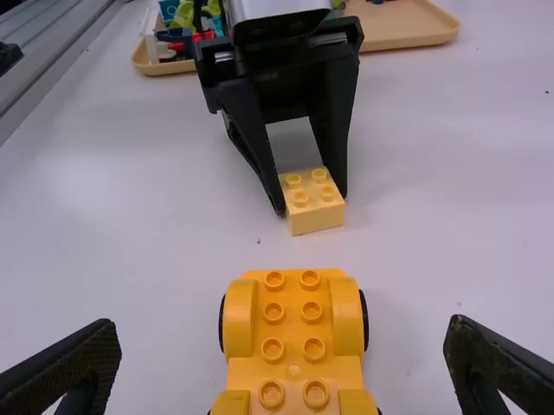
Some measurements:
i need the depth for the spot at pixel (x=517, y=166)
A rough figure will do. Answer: Roughly 23 centimeters from the viewpoint.
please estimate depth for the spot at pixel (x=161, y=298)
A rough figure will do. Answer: The spot at pixel (x=161, y=298) sits about 18 centimeters away.
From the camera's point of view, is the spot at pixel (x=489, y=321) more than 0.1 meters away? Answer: Yes.
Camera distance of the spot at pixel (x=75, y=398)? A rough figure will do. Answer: 8 centimeters, roughly.
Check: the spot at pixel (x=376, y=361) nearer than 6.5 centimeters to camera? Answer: No.
